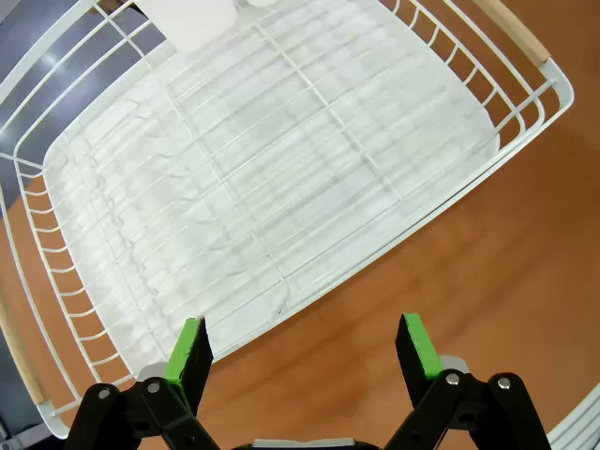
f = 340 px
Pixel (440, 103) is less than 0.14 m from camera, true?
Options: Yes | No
No
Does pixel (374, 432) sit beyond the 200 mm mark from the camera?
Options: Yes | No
Yes
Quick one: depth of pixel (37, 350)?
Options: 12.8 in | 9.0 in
12.8 in
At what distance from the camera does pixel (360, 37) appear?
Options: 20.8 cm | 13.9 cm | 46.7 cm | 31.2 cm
31.2 cm
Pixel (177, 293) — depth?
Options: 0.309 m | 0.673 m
0.309 m
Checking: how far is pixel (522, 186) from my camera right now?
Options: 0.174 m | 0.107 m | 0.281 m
0.281 m
